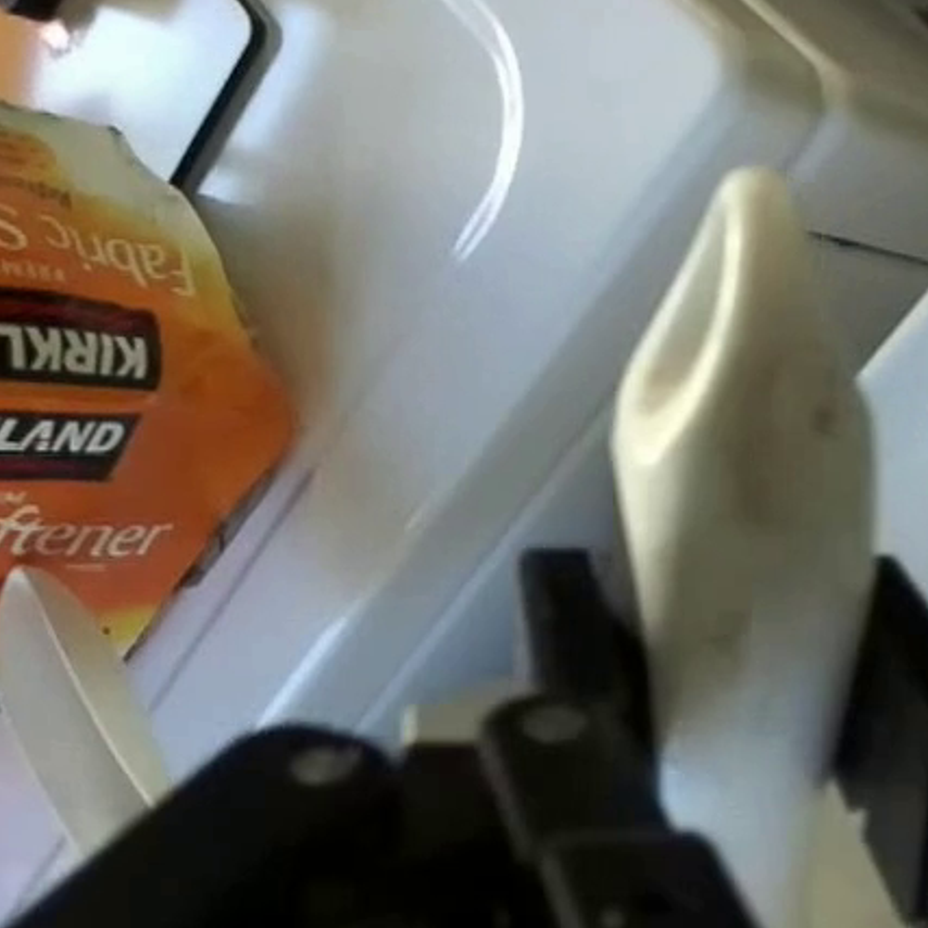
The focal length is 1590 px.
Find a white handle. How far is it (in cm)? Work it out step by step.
Position in the image: (740, 524)
Opposite edges: (629, 575), (872, 575)
Apparent size = 872 − 629 = 243 px
Real size ≈ 2.3 cm
Depth = focal length × real size / apparent size = 1590 × 2.3 / 243 = 15.0 cm
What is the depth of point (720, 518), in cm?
14.7
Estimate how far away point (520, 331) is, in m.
0.391
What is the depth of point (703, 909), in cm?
9.6
